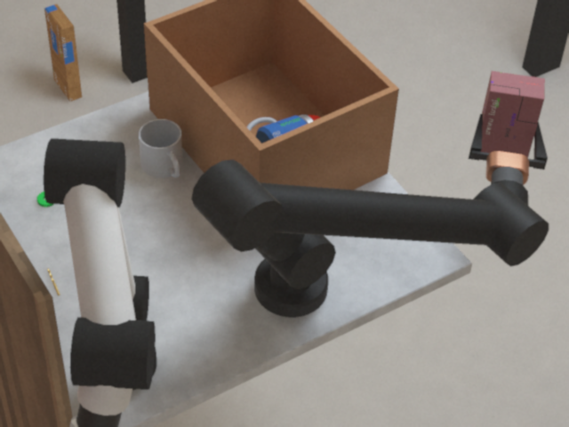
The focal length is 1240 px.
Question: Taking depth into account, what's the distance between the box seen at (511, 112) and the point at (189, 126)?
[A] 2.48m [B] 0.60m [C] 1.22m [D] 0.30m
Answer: B

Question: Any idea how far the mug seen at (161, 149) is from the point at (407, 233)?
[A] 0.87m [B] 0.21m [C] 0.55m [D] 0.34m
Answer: C

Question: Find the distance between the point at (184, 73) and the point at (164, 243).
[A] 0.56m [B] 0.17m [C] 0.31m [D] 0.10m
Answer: C

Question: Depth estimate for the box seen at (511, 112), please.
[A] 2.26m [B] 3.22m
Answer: A

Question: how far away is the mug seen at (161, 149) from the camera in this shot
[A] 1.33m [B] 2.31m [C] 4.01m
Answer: B

